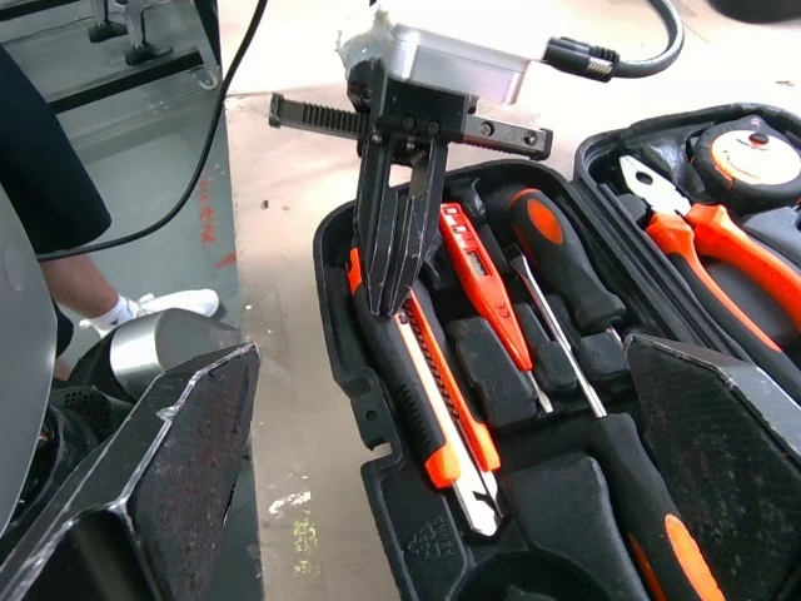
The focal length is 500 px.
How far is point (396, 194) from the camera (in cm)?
19.9
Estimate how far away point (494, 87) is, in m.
0.147
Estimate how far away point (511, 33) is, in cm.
13.7
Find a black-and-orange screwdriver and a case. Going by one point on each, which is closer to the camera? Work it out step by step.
Black-and-orange screwdriver: pixel (477, 272), depth ~ 22.6 cm
Case: pixel (557, 547), depth ~ 16.8 cm
Comparison: 16.8 < 22.6
Closer to the camera: case
